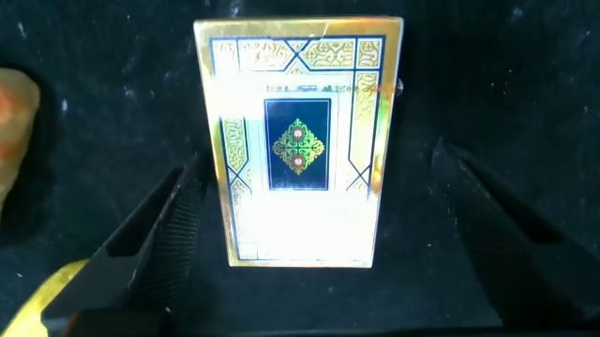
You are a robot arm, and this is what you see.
Hey, how wide's the card box at 300,153 in m? Leave out the unit.
0.059
